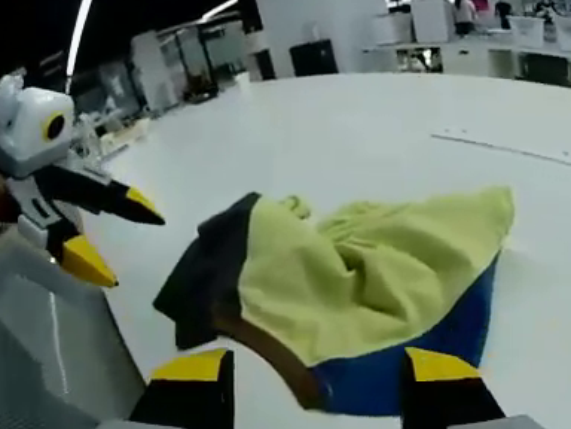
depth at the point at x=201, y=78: 600 centimeters
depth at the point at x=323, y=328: 24 centimeters
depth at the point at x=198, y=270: 34 centimeters
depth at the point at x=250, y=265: 30 centimeters
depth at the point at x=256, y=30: 332 centimeters
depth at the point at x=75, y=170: 25 centimeters
